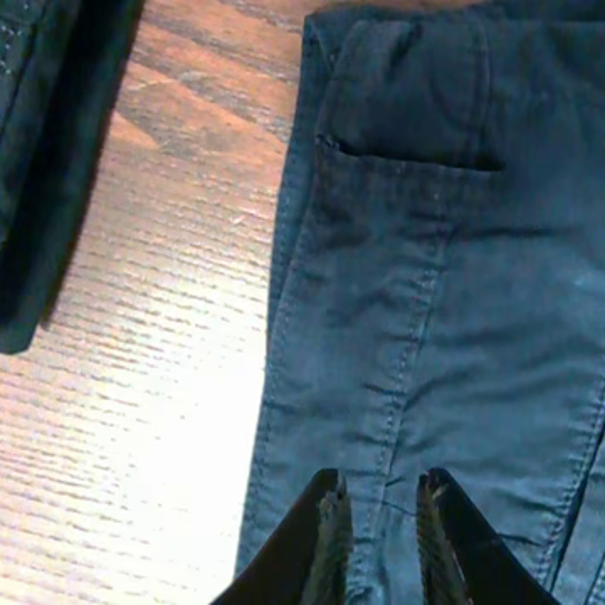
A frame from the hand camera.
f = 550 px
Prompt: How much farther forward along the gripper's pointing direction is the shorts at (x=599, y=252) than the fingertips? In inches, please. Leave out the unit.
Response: 3.3

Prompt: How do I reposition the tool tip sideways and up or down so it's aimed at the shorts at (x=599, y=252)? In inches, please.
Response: 2.6 right and 0.5 up

